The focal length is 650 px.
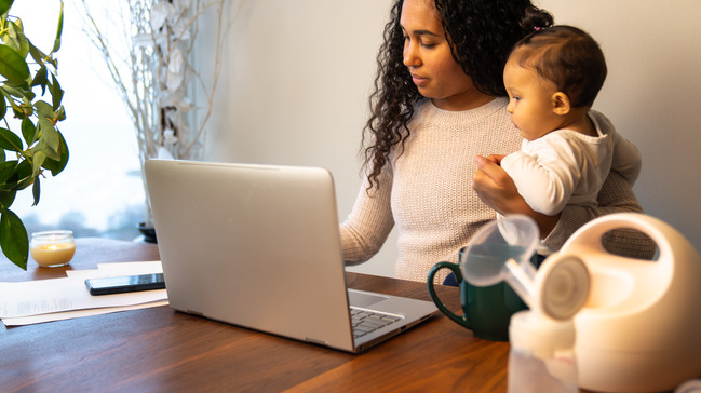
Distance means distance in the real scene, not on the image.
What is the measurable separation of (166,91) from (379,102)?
58.3 inches

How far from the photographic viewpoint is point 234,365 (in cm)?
79

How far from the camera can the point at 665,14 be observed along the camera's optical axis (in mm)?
1619

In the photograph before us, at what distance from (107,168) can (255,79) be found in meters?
0.76

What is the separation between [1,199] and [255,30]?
206 cm

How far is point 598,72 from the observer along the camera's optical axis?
1135 mm

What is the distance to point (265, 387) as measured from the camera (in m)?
0.71

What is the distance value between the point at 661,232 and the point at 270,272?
476 mm

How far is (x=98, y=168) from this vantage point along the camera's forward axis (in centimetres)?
285

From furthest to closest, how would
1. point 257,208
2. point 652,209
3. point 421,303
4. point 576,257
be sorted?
point 652,209
point 421,303
point 257,208
point 576,257

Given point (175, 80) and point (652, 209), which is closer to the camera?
point (652, 209)

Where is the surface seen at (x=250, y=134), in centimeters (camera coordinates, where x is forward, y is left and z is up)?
(294, 45, 28)

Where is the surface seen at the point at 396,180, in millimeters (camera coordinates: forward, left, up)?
(1614, -117, 39)

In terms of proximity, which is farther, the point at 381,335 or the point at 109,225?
the point at 109,225

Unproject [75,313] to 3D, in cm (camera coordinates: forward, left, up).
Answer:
(103, 43, -18)

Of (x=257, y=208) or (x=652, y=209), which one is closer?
(x=257, y=208)

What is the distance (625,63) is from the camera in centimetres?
170

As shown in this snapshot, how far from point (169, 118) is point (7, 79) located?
229 centimetres

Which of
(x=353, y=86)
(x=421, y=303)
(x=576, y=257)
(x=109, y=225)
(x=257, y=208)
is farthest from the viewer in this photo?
(x=109, y=225)

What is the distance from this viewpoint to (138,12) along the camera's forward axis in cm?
276

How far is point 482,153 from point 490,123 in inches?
3.1

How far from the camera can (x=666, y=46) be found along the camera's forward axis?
1628 mm

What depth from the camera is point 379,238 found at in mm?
1661
